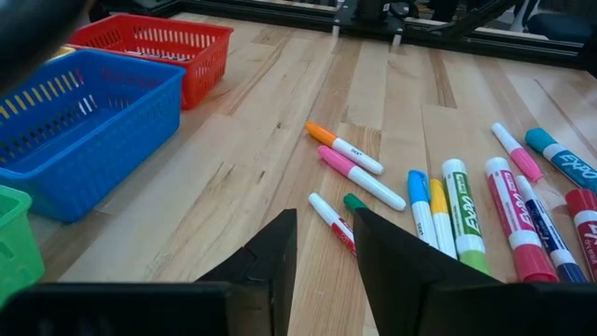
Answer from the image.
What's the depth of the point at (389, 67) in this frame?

about 440 millimetres

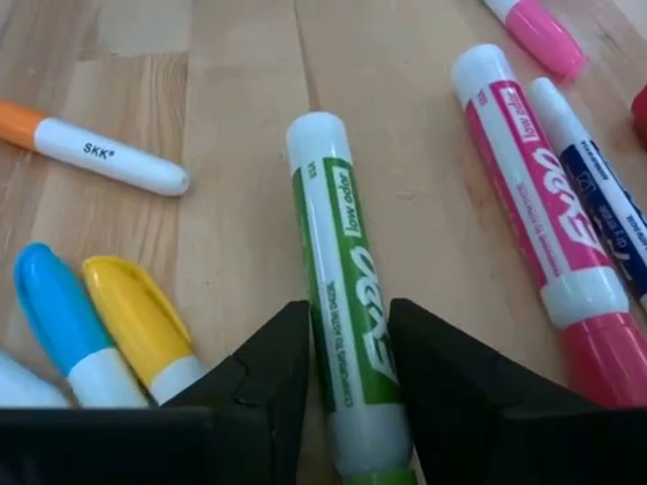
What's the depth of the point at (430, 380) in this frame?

about 72 millimetres

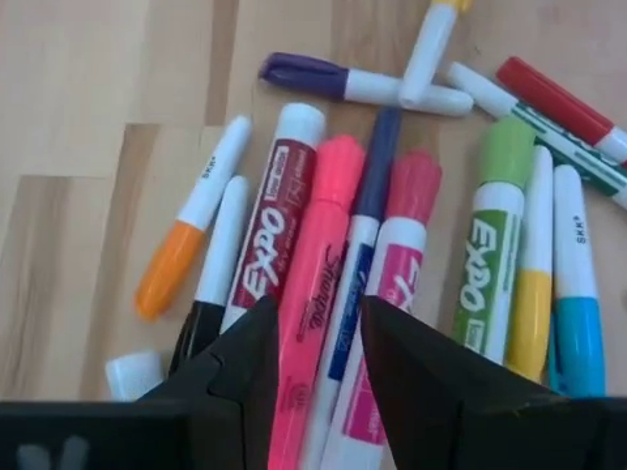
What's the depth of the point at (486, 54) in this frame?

about 188 millimetres

